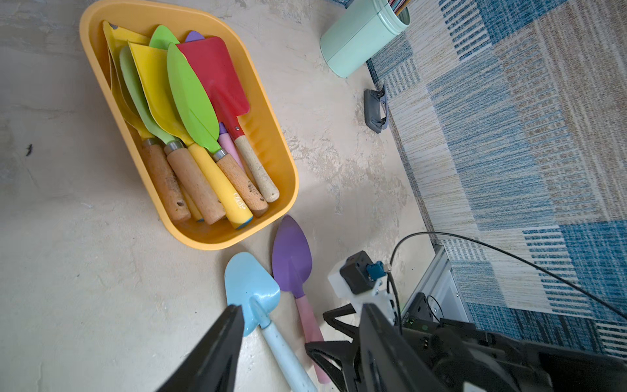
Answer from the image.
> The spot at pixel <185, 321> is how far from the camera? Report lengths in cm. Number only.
23.3
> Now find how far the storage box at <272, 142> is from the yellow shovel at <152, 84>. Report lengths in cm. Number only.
14.0
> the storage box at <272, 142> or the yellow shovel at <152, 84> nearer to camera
yellow shovel
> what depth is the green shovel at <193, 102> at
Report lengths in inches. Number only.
10.0
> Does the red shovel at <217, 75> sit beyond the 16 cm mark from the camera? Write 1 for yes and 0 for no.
1
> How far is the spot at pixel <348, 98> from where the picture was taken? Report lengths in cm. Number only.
52.6
